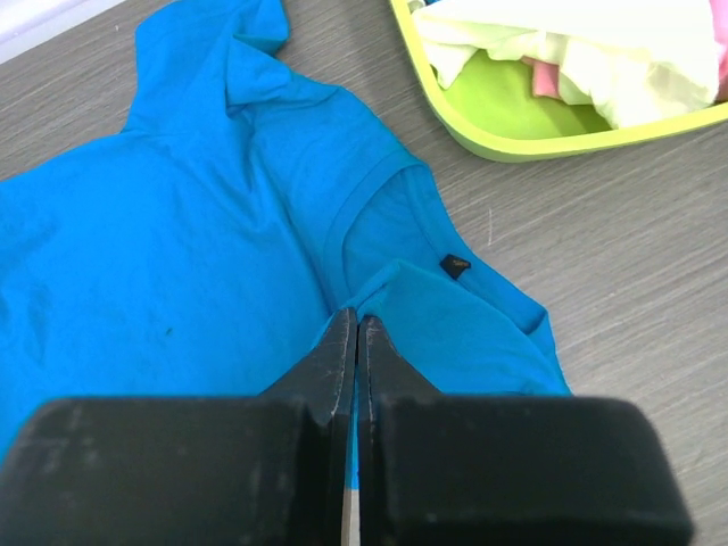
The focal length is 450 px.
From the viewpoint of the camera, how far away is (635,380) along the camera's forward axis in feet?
0.994

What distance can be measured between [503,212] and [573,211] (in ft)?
0.165

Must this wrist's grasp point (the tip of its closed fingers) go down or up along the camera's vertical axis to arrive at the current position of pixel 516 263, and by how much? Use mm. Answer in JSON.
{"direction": "up", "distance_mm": 24}

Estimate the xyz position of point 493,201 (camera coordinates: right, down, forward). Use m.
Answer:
(0.094, -0.052, 0.327)

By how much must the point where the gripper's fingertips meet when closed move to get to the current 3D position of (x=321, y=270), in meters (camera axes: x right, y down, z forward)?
(-0.030, -0.020, 0.179)

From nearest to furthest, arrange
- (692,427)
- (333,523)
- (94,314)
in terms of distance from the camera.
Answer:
(333,523)
(692,427)
(94,314)

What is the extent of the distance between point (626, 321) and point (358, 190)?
0.210 meters

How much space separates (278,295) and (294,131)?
12.7 cm

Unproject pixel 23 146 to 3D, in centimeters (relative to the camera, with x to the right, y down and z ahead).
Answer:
(-28.8, -10.6, 37.0)

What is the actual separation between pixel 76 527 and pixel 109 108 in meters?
0.419

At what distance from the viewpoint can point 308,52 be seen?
356 millimetres

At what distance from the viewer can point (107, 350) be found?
0.339 metres

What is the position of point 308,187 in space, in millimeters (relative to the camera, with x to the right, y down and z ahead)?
(-43, -64, 336)

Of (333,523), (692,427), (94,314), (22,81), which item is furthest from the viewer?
(22,81)

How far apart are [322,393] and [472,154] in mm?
289

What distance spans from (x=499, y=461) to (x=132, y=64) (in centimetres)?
43.9

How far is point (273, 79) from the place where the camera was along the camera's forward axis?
0.314 metres

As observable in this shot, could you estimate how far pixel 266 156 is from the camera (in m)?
0.344

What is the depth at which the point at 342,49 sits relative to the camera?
354mm

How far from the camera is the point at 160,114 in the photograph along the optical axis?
34.8cm

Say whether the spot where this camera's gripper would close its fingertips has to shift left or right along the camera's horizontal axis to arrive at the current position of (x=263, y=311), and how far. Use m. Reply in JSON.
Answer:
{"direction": "left", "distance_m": 0.073}

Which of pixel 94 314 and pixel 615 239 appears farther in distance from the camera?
pixel 94 314

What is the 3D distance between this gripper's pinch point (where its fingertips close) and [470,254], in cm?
19.1

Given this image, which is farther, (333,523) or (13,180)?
(13,180)

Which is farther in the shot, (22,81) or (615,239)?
(22,81)

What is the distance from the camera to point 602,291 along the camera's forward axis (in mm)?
312

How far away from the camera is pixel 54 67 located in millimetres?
377
